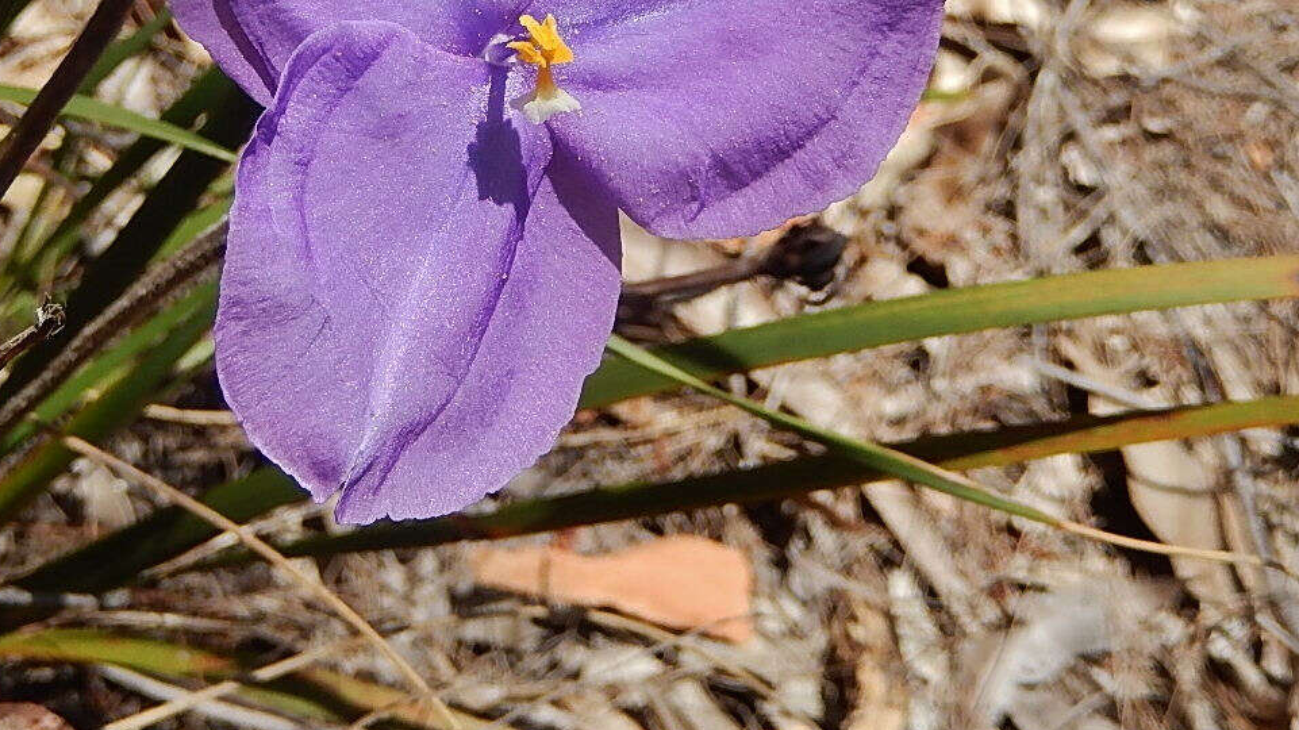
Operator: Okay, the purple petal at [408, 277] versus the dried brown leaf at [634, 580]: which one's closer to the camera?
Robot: The purple petal
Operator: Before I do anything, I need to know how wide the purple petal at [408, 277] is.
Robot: Approximately 0.9 inches
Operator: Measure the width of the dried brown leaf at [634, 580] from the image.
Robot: Approximately 0.3 inches
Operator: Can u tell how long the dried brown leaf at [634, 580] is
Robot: Approximately 1.1 inches
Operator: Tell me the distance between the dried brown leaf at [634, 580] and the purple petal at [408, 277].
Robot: Approximately 3.4 inches
